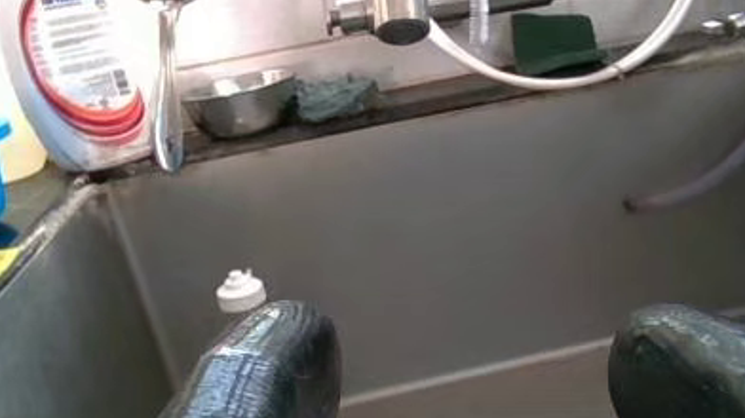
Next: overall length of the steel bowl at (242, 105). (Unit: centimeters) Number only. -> 7.2
